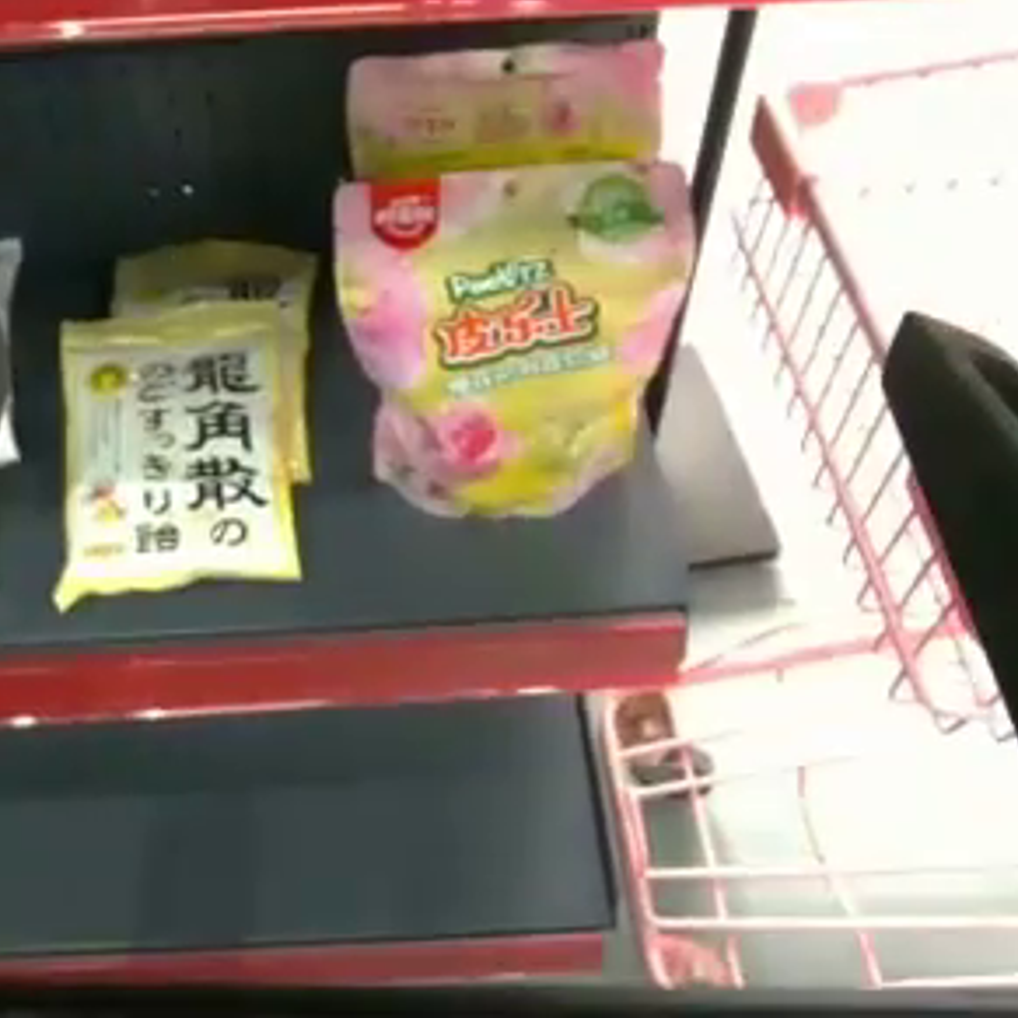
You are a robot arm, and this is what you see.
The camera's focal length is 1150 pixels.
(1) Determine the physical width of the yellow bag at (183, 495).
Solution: 11.8 cm, roughly.
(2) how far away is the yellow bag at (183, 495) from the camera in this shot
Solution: About 63.0 cm from the camera.
